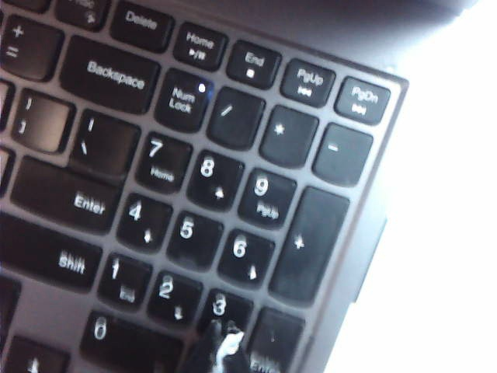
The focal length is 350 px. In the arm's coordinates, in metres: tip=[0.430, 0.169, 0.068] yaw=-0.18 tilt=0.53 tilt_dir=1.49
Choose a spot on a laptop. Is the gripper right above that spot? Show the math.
Laptop: pixel (194, 145)
Where the gripper would land: (224, 312)
Gap right in the picture ~ -0.009 m
Gap up in the picture ~ 0.048 m
Picture right, in the arm's axes = (cos(yaw), sin(yaw)) = (cos(-0.18), sin(-0.18)) = (0.984, -0.179)
Picture up, in the arm's axes = (-sin(yaw), cos(yaw)) = (0.179, 0.984)
Move = gap right * picture right + gap up * picture up = -0.009 * (0.984, -0.179) + 0.048 * (0.179, 0.984) = (0.000, 0.049) m
New position = tip + move = (0.430, 0.169) + (0.000, 0.049) = (0.430, 0.218) m
Distance to move = sqrt(0.000**2 + 0.049**2) = 0.049 m
Lined up (within 0.02 m)? 0.049 >= 0.02, so no
